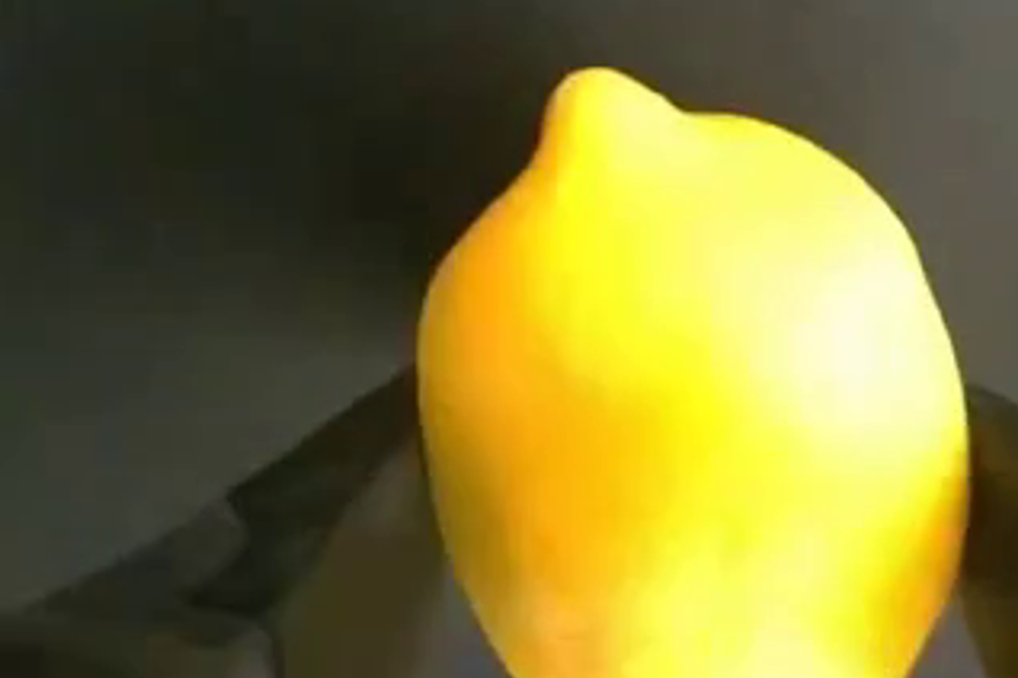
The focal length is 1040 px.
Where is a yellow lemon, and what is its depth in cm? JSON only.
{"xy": [689, 391], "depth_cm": 8.2}
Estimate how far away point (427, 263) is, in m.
0.12
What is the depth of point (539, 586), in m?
0.09
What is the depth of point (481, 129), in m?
0.11
